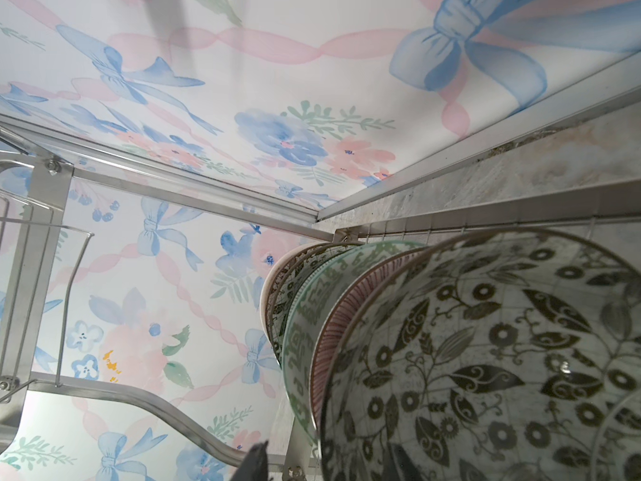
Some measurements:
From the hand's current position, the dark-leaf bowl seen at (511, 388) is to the right.
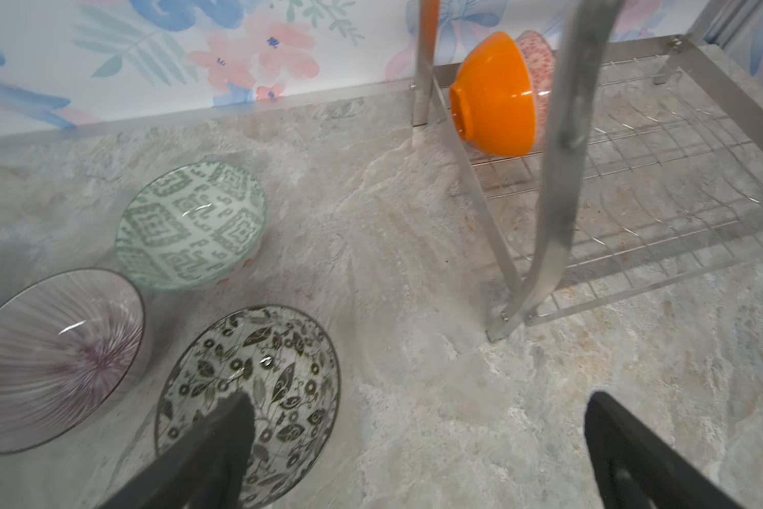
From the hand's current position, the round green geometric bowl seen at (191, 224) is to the left.
